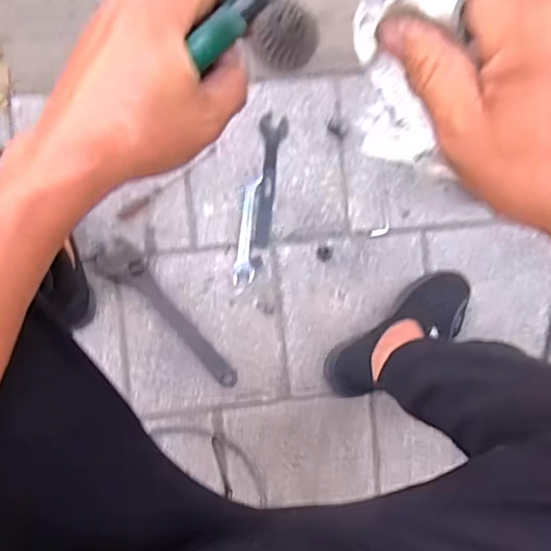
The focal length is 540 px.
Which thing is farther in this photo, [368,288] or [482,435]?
[368,288]

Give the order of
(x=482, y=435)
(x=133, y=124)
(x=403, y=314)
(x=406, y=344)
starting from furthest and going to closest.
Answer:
(x=403, y=314)
(x=406, y=344)
(x=482, y=435)
(x=133, y=124)

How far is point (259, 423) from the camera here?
83.9cm

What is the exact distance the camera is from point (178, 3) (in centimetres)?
29.5

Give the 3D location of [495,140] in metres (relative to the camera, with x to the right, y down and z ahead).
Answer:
(0.093, -0.056, 0.256)

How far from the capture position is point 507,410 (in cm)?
59.7

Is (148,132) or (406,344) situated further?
(406,344)

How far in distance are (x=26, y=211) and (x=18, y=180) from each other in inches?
0.79

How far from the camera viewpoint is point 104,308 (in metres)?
0.791

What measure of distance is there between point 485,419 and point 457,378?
0.055m

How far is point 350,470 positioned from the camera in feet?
2.834

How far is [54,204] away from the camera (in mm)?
277

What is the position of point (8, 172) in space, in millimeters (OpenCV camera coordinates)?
(-143, -55, 280)

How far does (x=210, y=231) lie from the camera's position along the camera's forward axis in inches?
32.95

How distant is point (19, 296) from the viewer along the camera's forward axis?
28.2 cm

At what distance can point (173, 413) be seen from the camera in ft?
2.636

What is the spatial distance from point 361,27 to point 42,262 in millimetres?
212

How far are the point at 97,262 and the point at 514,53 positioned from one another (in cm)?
65.2

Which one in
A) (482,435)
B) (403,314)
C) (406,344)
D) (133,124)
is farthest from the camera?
(403,314)

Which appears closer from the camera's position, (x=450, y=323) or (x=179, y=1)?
(x=179, y=1)

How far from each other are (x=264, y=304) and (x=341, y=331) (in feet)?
0.434

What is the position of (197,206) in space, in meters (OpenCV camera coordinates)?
(-0.122, -0.103, 0.835)

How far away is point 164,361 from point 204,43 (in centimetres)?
58.6
